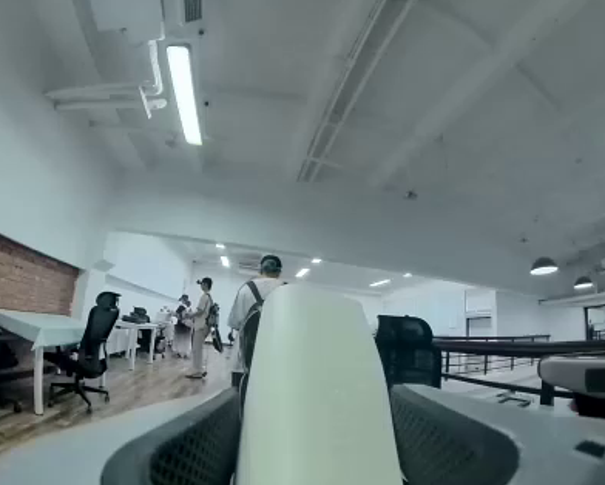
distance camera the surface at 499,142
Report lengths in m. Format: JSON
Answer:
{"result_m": 2.40}
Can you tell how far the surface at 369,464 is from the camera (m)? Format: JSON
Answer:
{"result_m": 0.06}
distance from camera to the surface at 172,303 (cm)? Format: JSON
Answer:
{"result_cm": 501}
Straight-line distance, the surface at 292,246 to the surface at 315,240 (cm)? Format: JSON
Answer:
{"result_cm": 36}
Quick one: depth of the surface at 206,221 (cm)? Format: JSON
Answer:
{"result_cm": 315}
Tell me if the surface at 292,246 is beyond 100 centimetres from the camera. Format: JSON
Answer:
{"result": true}
